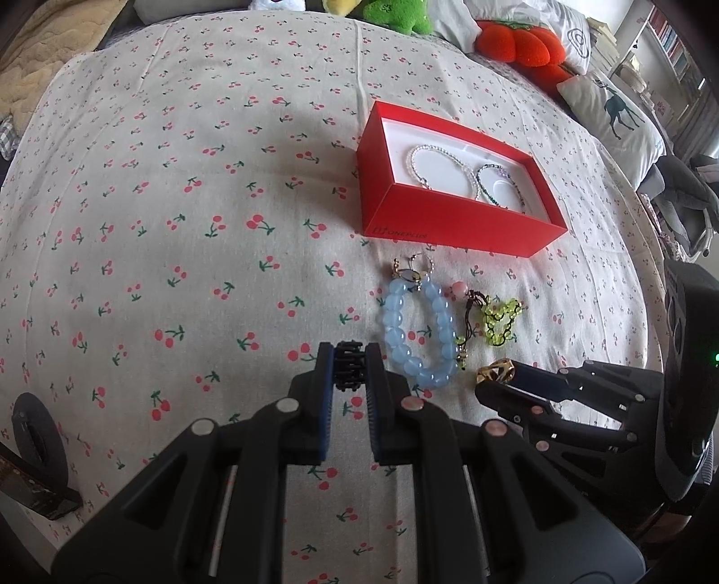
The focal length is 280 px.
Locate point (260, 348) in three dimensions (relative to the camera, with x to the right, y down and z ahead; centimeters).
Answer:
(-4.7, 3.6, 14.1)

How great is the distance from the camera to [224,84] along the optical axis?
217mm

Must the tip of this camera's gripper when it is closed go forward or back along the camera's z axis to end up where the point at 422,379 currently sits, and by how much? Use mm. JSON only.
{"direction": "forward", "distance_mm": 27}

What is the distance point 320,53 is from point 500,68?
58.9 cm

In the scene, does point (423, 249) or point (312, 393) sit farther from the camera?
point (423, 249)

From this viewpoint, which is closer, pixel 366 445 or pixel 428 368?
pixel 366 445

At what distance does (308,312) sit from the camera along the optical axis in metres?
0.155

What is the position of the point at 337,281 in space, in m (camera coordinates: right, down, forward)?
(-0.006, -0.001, 0.167)

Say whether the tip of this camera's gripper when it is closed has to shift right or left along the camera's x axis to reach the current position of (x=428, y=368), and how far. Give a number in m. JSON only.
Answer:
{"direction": "right", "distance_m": 0.051}

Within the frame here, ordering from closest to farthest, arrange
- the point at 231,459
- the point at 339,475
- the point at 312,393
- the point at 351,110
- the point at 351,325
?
1. the point at 231,459
2. the point at 312,393
3. the point at 339,475
4. the point at 351,325
5. the point at 351,110

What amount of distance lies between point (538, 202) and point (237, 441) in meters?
0.285

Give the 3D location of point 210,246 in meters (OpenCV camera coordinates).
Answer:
(-0.084, -0.022, 0.154)

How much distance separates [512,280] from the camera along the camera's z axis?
0.677 ft

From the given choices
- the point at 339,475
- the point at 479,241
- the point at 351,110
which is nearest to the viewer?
the point at 339,475

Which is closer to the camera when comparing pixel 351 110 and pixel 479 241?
pixel 479 241

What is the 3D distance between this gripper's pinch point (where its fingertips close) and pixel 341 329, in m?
0.029

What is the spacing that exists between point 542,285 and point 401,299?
0.156 m

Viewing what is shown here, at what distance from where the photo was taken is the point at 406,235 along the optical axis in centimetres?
19.2

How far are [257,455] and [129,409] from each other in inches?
4.54

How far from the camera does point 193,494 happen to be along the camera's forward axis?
4.1cm

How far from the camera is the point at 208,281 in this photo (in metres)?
0.147

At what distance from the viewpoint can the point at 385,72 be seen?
28.5 cm

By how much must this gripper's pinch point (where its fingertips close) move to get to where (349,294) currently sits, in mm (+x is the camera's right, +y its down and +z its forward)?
(2, -28, 36)

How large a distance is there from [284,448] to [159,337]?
0.357 ft

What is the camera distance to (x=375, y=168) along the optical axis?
174mm

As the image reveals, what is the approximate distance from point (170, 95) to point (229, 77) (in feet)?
0.230

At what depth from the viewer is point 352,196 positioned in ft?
0.653
